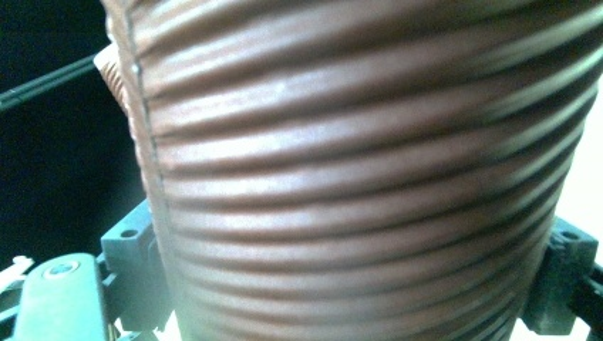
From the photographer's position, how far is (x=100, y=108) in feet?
3.718

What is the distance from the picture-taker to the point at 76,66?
1.087 metres

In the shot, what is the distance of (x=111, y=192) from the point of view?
3.709ft

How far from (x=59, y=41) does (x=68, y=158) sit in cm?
40.2

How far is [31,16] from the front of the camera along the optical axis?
1.004 metres

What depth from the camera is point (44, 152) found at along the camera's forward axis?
3.293ft

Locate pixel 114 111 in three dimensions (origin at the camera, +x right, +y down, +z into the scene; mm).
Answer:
(-708, -223, 1166)

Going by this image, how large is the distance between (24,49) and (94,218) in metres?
0.589

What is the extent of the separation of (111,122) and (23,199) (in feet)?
1.209

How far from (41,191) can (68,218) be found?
0.117 m

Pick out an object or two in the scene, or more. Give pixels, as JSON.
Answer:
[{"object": "cup", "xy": [356, 171]}]

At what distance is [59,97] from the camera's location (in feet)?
3.426

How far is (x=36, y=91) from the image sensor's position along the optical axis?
0.999 meters

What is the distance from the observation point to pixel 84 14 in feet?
3.647

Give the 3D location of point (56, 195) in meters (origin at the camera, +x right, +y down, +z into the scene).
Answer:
(-0.808, 0.083, 1.012)
